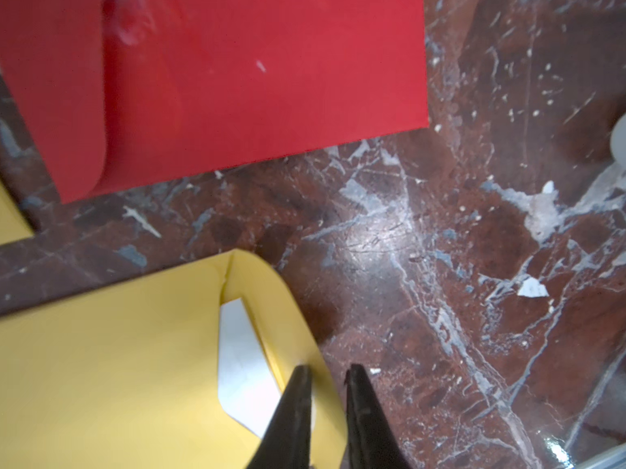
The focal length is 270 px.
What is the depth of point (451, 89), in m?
0.088
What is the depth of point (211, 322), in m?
0.097
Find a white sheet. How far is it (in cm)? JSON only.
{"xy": [237, 361], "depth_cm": 10.2}
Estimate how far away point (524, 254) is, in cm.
11.5
